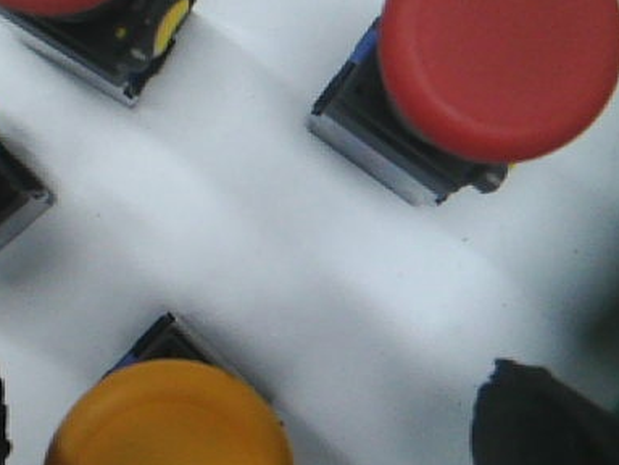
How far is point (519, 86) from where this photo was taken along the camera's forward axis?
4.96 inches

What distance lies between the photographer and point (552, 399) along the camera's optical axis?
101mm

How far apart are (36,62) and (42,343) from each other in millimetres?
69

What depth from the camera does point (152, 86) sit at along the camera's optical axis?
193 millimetres

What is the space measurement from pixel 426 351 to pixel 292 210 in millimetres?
48

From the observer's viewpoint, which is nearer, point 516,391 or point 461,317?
point 516,391

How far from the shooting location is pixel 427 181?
0.557 feet

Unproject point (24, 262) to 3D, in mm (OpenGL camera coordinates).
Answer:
(-69, -7, -187)

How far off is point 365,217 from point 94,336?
2.86 inches

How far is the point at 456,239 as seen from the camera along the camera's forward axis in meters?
0.200

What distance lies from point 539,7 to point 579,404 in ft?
0.204

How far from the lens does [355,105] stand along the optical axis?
162 mm

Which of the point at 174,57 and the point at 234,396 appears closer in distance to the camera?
the point at 234,396

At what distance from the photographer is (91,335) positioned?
18.8 centimetres

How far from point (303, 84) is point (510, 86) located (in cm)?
8.0

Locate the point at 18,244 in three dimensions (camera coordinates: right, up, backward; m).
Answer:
(-0.071, -0.003, -0.187)

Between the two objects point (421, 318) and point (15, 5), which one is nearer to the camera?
point (15, 5)

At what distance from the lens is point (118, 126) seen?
0.191 m

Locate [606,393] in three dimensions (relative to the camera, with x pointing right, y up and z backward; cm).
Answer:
(7.3, -3.9, -20.2)

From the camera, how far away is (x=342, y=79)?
172mm

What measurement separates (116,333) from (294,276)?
0.045 meters
